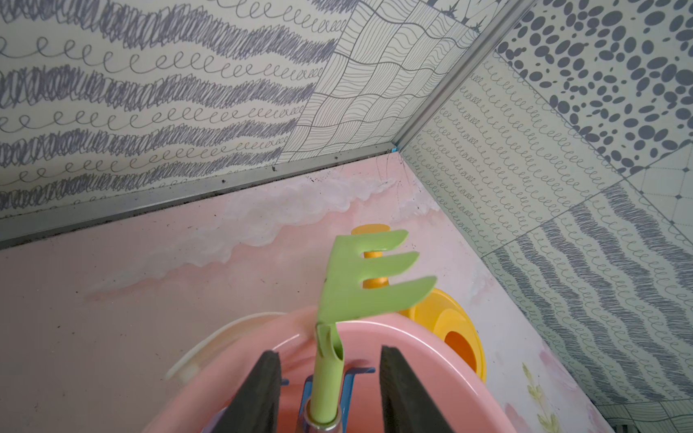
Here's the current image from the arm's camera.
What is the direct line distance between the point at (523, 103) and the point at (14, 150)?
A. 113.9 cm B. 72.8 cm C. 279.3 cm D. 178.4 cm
B.

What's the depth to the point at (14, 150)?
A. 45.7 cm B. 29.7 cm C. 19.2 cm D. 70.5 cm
C.

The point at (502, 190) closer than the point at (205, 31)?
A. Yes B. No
B.

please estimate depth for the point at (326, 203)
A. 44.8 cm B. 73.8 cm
A.

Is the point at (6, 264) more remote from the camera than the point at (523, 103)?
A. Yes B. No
B.

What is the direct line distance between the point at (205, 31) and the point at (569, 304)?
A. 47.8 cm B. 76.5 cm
B.

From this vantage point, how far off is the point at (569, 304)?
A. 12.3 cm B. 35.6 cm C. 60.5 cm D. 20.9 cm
C.

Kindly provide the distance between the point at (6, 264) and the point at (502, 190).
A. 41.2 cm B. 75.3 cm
B.

